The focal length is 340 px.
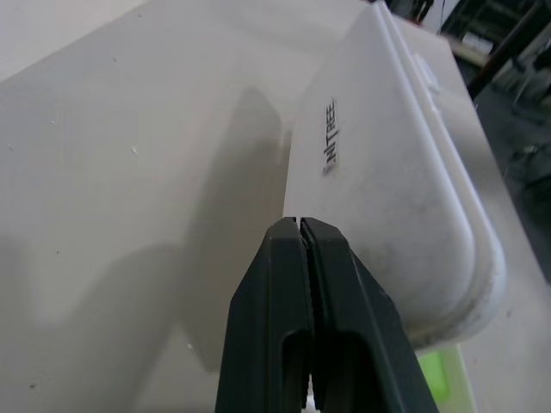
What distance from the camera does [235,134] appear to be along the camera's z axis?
0.750ft

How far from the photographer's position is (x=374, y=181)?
4.33 inches

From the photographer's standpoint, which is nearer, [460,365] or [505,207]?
[460,365]

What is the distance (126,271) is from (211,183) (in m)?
0.069

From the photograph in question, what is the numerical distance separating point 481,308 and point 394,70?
0.098 m

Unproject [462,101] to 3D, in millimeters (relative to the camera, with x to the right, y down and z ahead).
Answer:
(226, -127, 405)

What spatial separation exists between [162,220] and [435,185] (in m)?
0.126

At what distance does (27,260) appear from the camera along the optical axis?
13.7 centimetres

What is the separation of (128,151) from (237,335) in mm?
159

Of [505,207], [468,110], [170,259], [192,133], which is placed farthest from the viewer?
[468,110]

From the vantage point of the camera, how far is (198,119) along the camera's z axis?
22.6cm

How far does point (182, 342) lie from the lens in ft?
0.448

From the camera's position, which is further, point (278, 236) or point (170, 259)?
point (170, 259)

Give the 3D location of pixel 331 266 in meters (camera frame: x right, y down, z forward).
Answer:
(0.012, 0.012, 0.070)

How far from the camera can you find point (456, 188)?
0.286 feet

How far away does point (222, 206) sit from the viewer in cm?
18.6

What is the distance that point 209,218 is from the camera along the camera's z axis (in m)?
0.178

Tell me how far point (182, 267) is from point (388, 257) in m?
0.098

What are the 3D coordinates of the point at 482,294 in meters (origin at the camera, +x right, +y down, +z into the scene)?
(0.045, 0.019, 0.072)

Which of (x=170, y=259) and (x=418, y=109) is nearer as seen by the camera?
(x=418, y=109)

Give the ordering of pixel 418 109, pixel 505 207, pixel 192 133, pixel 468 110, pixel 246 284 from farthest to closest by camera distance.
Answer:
pixel 468 110 > pixel 505 207 > pixel 192 133 > pixel 418 109 > pixel 246 284

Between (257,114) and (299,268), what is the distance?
0.658 feet

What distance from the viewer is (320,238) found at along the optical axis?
0.078m
